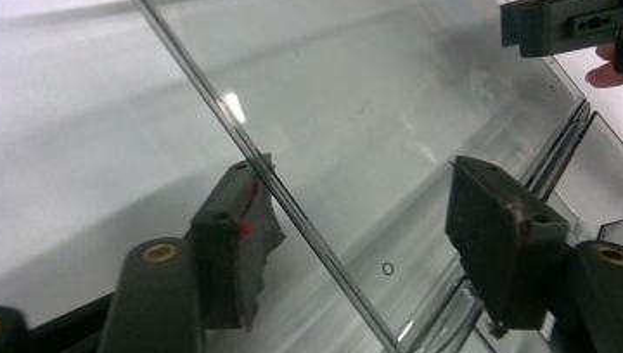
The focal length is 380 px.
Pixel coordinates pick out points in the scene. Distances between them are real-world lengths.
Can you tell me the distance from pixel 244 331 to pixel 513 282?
0.078m

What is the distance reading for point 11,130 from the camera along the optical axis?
0.109m

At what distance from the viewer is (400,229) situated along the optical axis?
0.508ft

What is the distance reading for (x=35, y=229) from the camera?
4.00 inches

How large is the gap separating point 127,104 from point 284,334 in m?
0.091

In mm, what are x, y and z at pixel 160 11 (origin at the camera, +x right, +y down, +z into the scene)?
(-58, -64, 147)

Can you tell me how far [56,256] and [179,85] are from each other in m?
0.069

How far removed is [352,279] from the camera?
13.4 centimetres

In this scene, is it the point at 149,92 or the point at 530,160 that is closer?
the point at 149,92

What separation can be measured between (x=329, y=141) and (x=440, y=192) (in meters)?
0.060

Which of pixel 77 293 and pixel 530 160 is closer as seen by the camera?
pixel 77 293

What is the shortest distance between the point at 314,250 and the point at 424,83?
0.126 metres

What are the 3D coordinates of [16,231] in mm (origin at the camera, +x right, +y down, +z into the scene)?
(-76, 14, 99)

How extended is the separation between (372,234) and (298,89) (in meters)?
0.070

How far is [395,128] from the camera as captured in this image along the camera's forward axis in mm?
180

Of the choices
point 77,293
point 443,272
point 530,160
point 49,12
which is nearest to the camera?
point 77,293

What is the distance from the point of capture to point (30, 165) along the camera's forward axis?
107 millimetres

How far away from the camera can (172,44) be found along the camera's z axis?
0.464 feet

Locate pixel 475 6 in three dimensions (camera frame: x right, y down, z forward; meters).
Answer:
(0.125, -0.130, 0.279)

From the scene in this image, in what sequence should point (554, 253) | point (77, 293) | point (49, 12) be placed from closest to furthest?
1. point (554, 253)
2. point (77, 293)
3. point (49, 12)

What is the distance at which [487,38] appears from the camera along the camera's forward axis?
26.5cm

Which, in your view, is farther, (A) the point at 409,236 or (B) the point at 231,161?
(A) the point at 409,236

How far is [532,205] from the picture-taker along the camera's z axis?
6.9cm
